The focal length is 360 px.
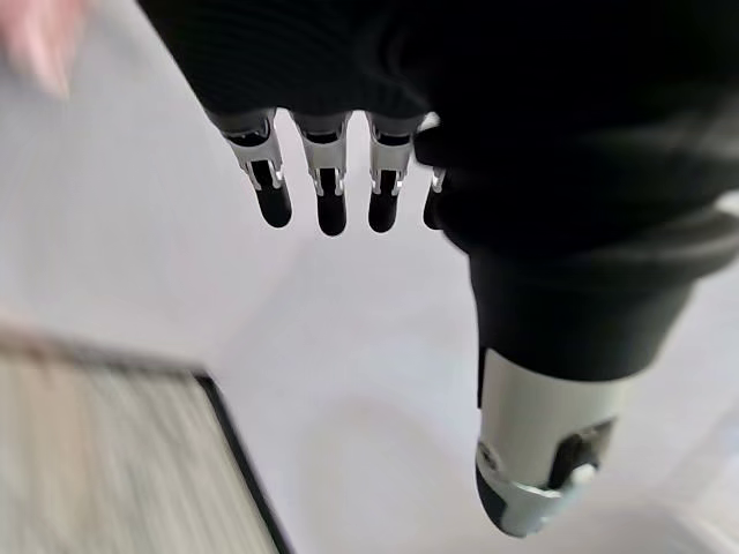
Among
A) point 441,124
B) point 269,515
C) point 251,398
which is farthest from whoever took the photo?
point 251,398

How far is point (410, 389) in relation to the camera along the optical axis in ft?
2.86

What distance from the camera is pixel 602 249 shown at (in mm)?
48

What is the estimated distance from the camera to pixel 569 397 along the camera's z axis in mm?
61

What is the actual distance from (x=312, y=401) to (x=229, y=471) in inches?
13.19

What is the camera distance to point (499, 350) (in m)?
0.07

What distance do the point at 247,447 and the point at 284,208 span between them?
3.335 feet

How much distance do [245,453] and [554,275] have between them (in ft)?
3.71

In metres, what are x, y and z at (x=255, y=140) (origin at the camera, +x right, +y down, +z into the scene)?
(-0.044, -0.057, 0.131)

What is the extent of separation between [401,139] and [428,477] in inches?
31.33

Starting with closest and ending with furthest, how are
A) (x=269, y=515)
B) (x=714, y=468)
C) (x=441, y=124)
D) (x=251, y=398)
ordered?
(x=441, y=124) < (x=714, y=468) < (x=269, y=515) < (x=251, y=398)

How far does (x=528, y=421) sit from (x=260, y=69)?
0.276 ft

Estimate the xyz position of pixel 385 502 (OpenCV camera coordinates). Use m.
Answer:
(0.015, 0.456, 0.802)

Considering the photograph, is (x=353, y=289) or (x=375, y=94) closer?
(x=375, y=94)

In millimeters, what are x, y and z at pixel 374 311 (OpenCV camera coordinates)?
(-10, 38, 995)

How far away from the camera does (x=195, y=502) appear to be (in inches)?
35.03

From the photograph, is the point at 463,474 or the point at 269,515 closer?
the point at 463,474

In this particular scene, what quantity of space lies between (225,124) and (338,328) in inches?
36.61

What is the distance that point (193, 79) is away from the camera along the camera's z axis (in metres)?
0.08

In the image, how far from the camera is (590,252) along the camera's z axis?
4.9 cm

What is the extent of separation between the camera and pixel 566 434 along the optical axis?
68 millimetres

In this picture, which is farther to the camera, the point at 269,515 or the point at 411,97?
the point at 269,515

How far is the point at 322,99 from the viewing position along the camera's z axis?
0.07 m
